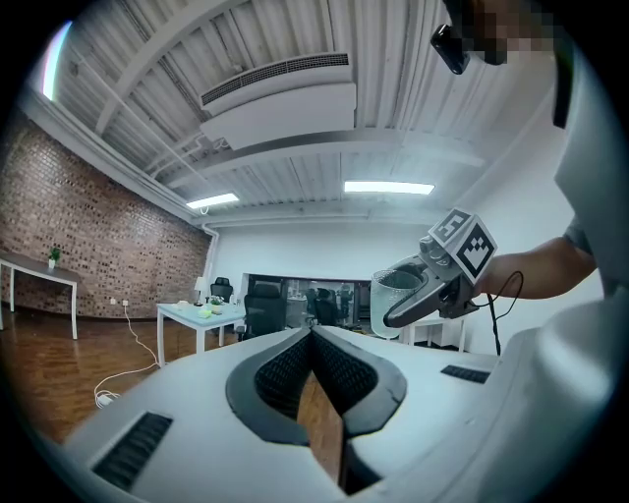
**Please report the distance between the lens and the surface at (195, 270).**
3193 millimetres.

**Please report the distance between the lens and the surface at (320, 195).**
2923 millimetres.

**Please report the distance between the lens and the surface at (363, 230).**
3032 millimetres.

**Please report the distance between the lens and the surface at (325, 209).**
2524 millimetres.

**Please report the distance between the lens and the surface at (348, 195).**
2842 millimetres.

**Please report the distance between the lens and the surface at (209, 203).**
2161 millimetres.

